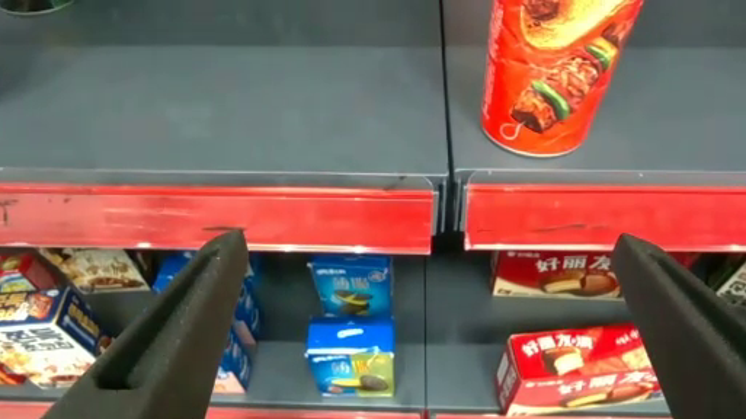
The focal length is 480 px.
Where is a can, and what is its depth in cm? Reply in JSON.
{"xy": [557, 38], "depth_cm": 23.4}
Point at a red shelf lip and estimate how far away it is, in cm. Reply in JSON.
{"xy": [160, 217], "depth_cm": 28.1}
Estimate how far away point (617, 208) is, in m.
0.290
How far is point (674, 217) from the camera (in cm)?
29.3
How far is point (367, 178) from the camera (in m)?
0.276
